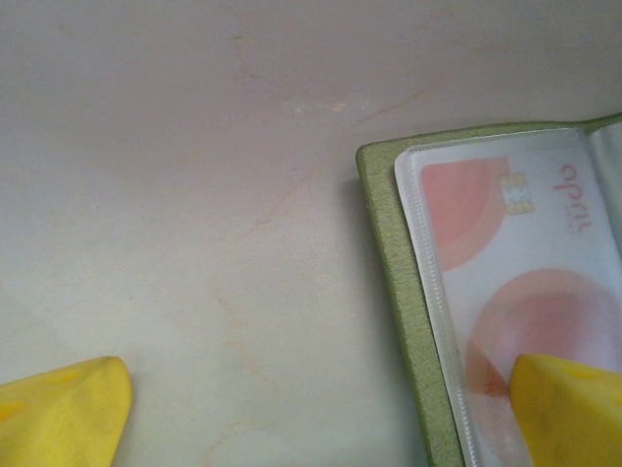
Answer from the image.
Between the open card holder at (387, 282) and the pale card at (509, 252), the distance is three centimetres.
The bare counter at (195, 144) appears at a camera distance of eleven centimetres.
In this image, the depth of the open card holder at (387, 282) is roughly eleven centimetres.
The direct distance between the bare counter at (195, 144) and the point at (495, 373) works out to ten centimetres.
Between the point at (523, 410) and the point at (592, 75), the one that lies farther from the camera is the point at (592, 75).
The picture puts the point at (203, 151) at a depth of eleven centimetres.
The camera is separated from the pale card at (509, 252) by ten centimetres.
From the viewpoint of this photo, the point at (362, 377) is ten centimetres away.
